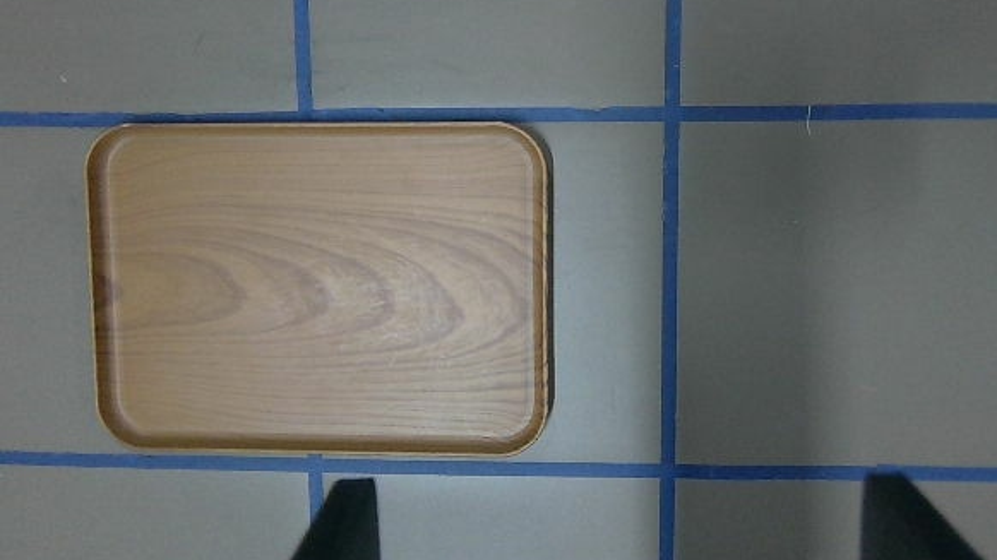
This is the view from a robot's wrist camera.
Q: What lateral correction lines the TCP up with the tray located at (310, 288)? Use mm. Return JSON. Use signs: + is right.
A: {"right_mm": -176}
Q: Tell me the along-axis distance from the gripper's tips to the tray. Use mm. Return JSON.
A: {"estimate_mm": 374}
